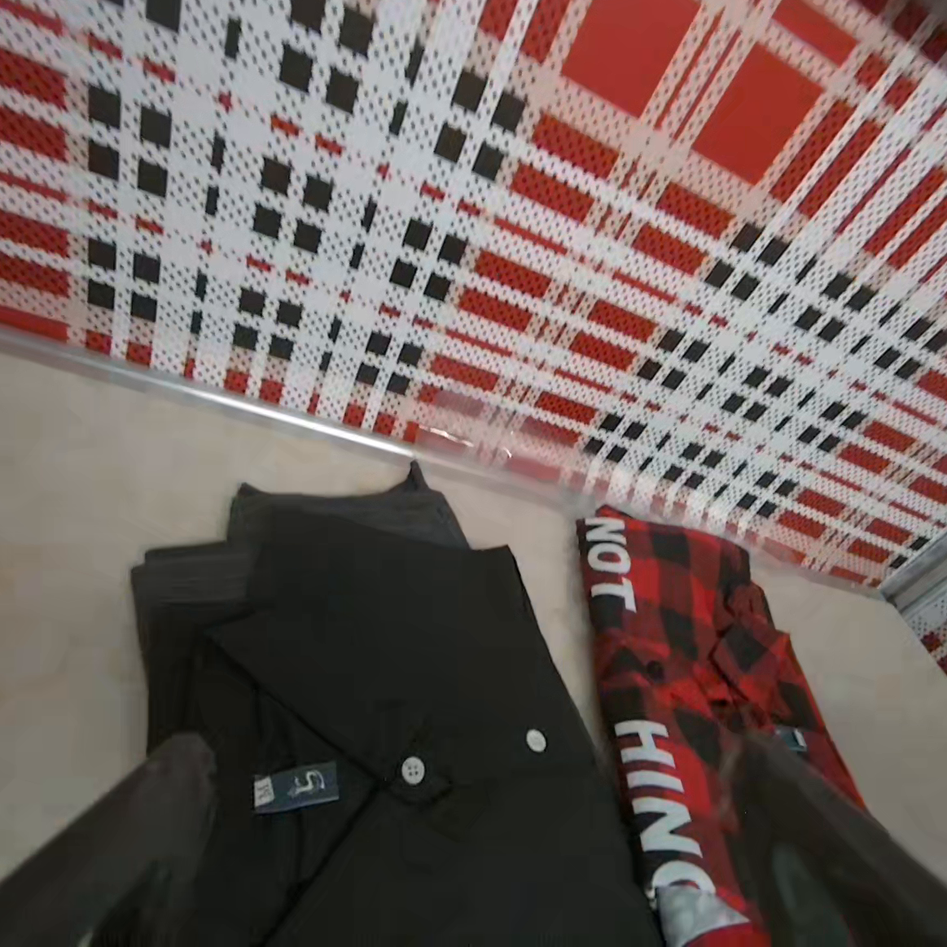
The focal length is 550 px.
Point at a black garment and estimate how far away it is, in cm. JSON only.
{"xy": [379, 656], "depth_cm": 32.3}
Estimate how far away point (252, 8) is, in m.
0.344
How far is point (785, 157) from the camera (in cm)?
42.6
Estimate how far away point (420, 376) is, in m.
0.523
